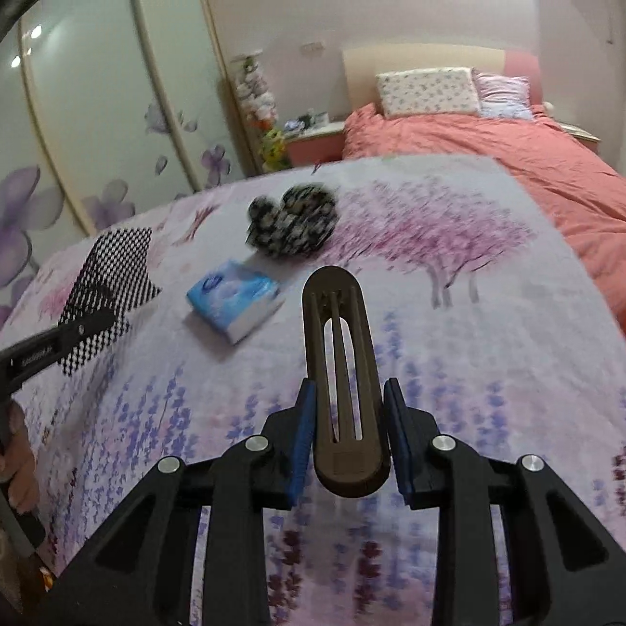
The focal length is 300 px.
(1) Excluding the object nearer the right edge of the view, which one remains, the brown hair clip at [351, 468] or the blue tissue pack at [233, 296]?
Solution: the blue tissue pack
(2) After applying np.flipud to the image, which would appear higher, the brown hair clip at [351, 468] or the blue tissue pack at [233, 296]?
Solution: the brown hair clip
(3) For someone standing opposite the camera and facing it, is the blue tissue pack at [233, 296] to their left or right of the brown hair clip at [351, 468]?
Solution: right
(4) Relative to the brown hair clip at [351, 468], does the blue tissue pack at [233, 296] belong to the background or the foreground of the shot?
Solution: the background
